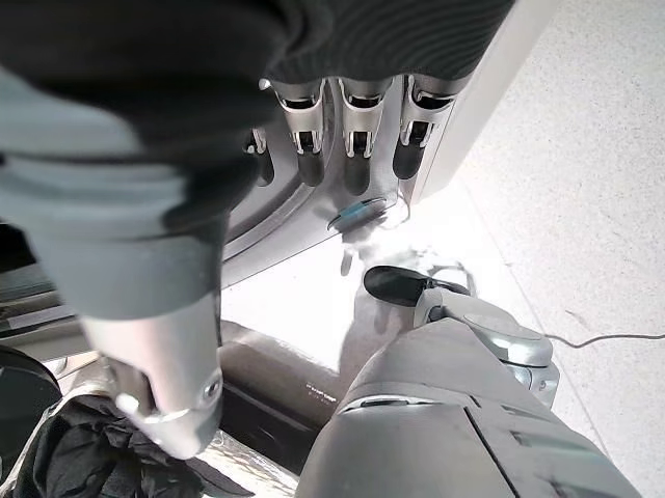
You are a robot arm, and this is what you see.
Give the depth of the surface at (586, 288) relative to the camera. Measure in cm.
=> Roughly 57.8 cm.
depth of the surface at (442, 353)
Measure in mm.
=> Looks like 227 mm.
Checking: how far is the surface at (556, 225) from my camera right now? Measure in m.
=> Roughly 0.591 m.
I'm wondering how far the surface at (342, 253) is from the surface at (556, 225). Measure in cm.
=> ~38.8 cm
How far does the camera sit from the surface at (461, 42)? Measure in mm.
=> About 72 mm from the camera.
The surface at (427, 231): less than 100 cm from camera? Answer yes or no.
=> yes
